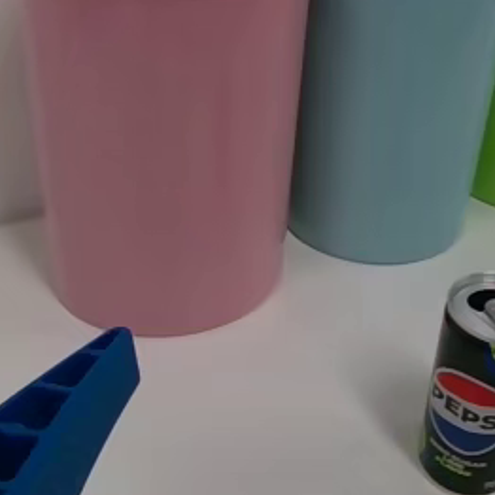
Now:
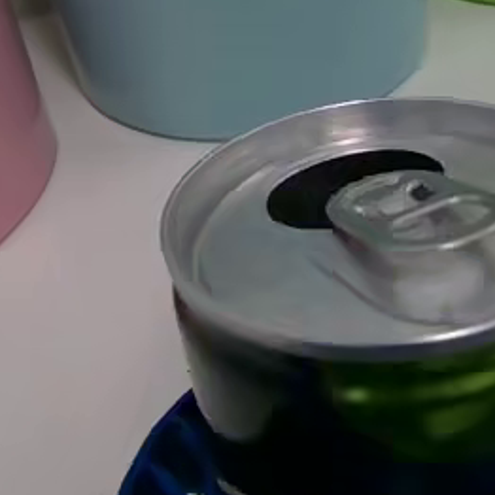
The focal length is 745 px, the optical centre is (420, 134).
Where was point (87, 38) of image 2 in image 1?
[312, 205]
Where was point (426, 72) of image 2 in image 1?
[466, 241]
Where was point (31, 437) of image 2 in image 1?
[312, 375]
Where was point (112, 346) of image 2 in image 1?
[336, 347]
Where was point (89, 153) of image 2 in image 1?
[301, 261]
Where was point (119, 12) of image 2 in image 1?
[337, 197]
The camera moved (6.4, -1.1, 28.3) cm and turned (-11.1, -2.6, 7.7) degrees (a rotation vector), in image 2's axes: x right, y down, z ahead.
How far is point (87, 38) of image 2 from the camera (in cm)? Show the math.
Same point in image 1: (312, 205)
Lens distortion: small
With the camera's turn undone = (312, 205) rotated by (11.1, 2.6, -7.7) degrees = (347, 72)
Disparity in x = 347 - 87 = 260 px
Pixels from centre = 347 - 420 = -73 px
Depth = (focal length · move right - pixels from centre · move ahead) / disparity = (745 · 6.4 - (-73) · 28.3) / 260 = (4768 - (-2065.9)) / 260 = 6833.9 / 260 = 26.3 cm
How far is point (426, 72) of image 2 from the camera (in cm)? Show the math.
Same point in image 1: (466, 241)
Lens distortion: small
With the camera's turn undone = (466, 241) rotated by (11.1, 2.6, -7.7) degrees = (504, 87)
Disparity in x = 504 - 426 = 78 px
Pixels from centre = 504 - 420 = 84 px
Depth = (focal length · move right - pixels from centre · move ahead) / disparity = (745 · 6.4 - 84 · 28.3) / 78 = (4768 - 2377.2) / 78 = 2390.8 / 78 = 30.7 cm
